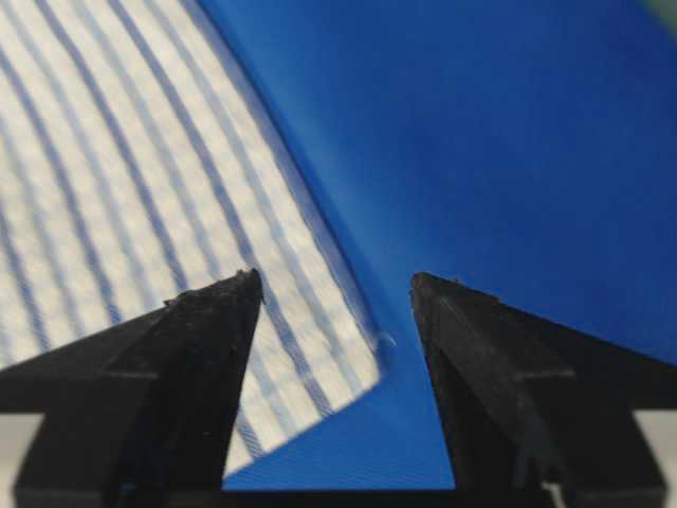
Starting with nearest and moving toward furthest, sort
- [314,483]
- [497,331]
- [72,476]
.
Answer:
[72,476] → [497,331] → [314,483]

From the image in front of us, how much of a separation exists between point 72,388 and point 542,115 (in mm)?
246

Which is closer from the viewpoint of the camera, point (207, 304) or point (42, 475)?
point (42, 475)

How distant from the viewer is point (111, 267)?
27.5 centimetres

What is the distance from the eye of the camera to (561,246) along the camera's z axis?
26.8cm

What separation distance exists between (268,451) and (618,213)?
0.541 feet

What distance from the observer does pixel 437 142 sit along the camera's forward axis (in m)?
0.284

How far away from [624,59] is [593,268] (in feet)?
0.310

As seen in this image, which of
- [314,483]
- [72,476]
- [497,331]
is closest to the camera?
[72,476]

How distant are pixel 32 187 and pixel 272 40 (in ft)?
0.397

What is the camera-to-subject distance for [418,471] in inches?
9.87

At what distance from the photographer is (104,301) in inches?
10.66

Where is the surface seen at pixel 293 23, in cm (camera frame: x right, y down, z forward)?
(-1.8, -10.5, 30.5)

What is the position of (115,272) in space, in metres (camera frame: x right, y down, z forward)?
(-0.088, 0.005, 0.275)

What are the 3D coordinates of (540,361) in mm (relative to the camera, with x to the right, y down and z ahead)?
(27, 13, 90)

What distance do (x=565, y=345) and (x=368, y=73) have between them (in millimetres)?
220

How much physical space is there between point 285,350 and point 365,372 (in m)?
0.032

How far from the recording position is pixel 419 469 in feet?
0.824

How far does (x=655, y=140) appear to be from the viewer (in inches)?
10.97

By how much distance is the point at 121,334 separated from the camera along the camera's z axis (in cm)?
10.3

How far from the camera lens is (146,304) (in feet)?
0.886

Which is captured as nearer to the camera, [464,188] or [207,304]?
[207,304]

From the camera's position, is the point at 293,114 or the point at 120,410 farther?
the point at 293,114
